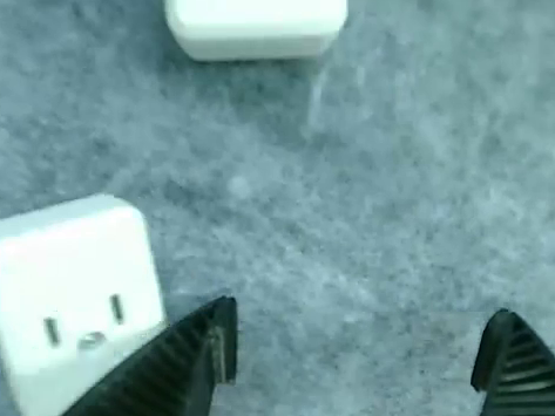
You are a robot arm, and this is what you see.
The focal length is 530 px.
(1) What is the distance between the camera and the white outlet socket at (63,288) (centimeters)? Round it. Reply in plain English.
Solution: Roughly 11 centimeters from the viewpoint.
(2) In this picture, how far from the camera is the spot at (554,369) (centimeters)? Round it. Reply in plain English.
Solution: Roughly 10 centimeters.
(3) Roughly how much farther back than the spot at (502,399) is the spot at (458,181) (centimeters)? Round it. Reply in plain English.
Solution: 3 centimeters more distance.
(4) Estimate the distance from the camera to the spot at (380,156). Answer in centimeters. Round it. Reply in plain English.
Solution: Approximately 12 centimeters.
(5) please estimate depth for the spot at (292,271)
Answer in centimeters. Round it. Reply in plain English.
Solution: About 13 centimeters from the camera.
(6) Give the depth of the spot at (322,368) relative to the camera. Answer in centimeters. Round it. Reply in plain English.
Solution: Depth: 13 centimeters.
